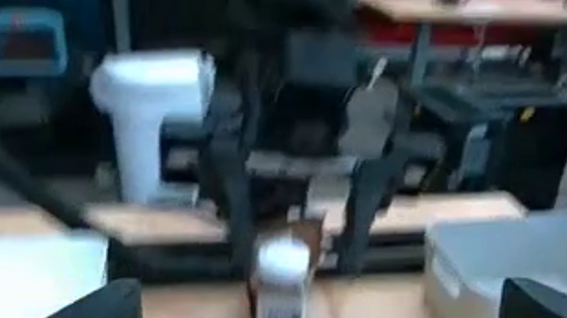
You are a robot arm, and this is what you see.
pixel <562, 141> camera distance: 2537 mm
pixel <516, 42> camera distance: 4295 mm
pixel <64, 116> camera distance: 2649 mm
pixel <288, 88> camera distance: 361 mm
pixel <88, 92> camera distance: 2611 mm
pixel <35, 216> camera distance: 745 mm
